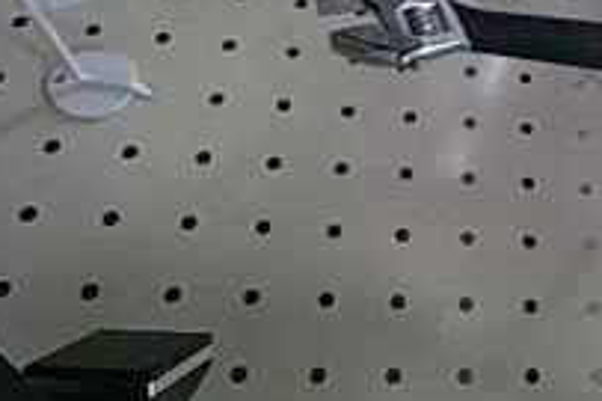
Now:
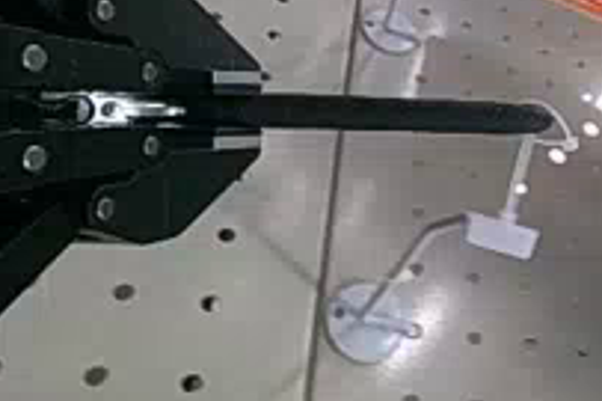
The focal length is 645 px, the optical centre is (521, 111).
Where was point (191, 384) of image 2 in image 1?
[584, 188]
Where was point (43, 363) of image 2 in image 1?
[496, 175]
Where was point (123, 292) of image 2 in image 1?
[525, 129]
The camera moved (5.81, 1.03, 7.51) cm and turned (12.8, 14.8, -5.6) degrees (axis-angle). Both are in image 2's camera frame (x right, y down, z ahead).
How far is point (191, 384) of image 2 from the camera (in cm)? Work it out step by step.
Match in image 1: (584, 188)
Lens distortion: small
With the camera's turn undone = (584, 188) rotated by (-12.8, -14.8, 5.6) degrees = (399, 341)
Shift in x = 399 − 191 = 208 px
Pixels from centre = 399 − 521 = -122 px
Depth = (focal length × move right − pixels from centre × move ahead) / shift = (645 × 5.81 − (-122) × 7.51) / 208 = (3747.45 − (-916.22)) / 208 = 4663.67 / 208 = 22.4 cm
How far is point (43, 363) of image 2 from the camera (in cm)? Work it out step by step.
Match in image 1: (496, 175)
Lens distortion: too large to triangulate
Estimated depth ≈ 20.2 cm
